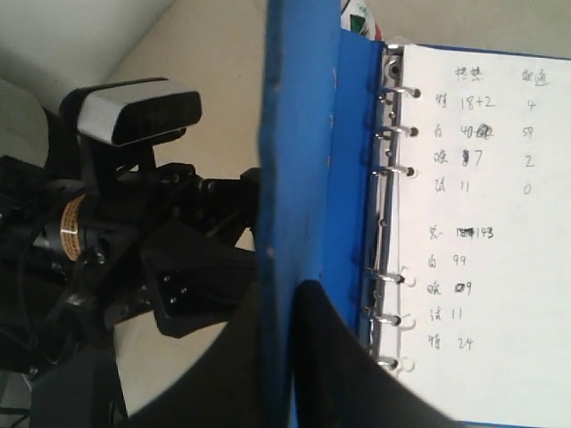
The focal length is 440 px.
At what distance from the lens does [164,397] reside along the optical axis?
0.220 feet

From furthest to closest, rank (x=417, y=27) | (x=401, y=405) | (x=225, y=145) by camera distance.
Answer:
(x=225, y=145) > (x=417, y=27) > (x=401, y=405)

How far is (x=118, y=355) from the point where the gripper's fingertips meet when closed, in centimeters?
42.2

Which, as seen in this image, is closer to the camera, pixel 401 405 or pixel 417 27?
pixel 401 405

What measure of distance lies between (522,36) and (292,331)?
0.378 meters

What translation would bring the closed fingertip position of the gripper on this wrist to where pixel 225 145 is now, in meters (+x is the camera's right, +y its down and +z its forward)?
(-0.071, -0.093, 0.415)

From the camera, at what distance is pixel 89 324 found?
196 millimetres

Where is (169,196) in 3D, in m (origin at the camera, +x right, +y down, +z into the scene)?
(-0.062, 0.000, 0.239)

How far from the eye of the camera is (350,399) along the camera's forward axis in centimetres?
6.5

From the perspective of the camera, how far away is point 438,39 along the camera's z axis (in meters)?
0.420

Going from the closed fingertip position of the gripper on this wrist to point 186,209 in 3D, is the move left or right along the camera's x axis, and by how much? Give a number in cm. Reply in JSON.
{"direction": "left", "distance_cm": 5.4}

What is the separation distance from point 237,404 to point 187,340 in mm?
390

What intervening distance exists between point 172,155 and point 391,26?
0.316 meters

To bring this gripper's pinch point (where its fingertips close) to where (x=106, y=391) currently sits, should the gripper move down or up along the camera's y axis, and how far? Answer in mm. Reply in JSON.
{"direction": "down", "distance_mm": 180}

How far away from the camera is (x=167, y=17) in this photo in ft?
2.647

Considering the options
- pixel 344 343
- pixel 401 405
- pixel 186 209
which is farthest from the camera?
pixel 186 209

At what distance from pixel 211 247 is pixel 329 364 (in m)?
0.145

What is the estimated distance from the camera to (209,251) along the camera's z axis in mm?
211

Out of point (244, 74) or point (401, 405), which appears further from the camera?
point (244, 74)

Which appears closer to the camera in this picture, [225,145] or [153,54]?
[225,145]

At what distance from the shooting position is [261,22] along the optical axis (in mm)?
613

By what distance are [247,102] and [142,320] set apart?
0.929 ft

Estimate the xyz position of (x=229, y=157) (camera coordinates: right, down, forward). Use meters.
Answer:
(-0.065, -0.046, 0.520)

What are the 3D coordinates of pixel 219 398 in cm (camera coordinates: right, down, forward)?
(-1.0, 3.0, 6.6)

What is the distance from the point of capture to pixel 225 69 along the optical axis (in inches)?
24.15

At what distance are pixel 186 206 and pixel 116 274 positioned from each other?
2.18 inches

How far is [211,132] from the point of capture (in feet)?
1.849
